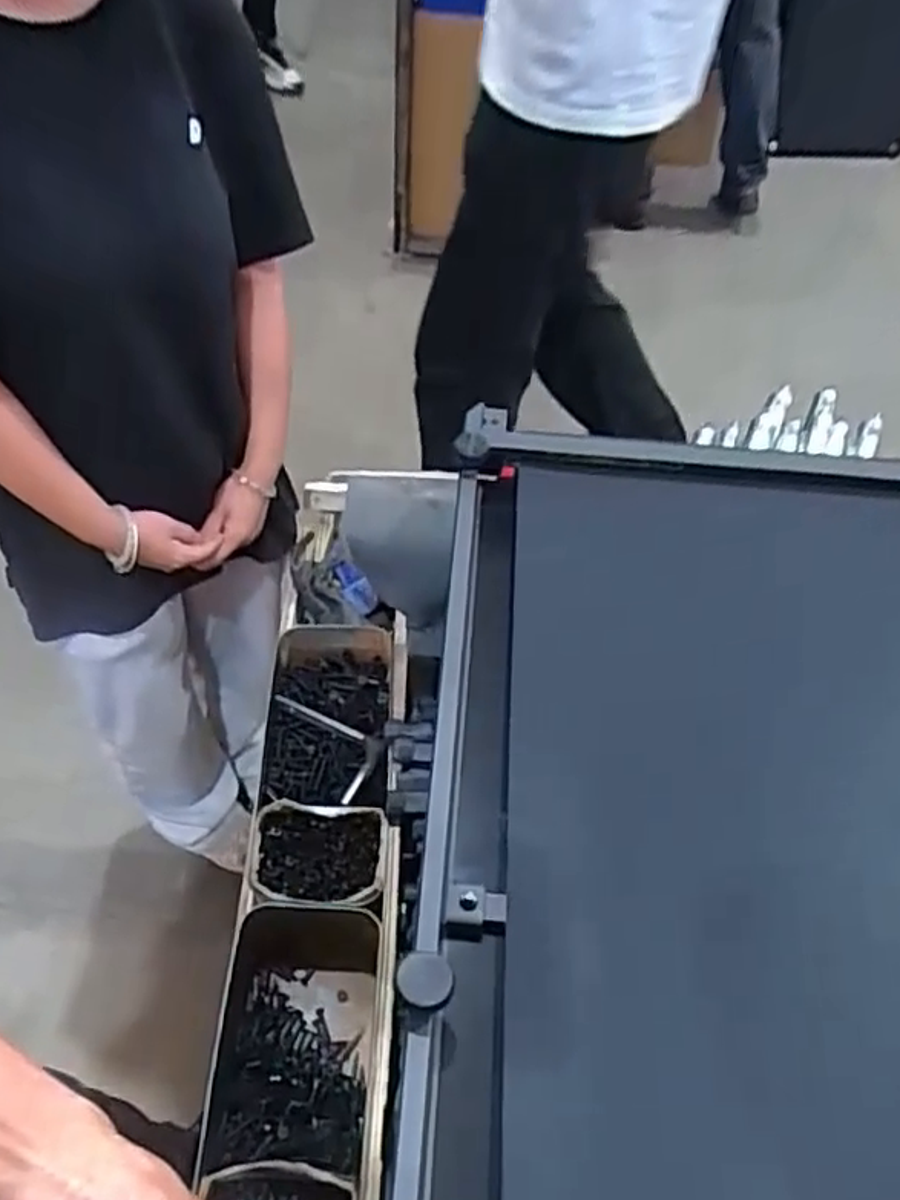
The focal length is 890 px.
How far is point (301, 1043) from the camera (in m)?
0.720
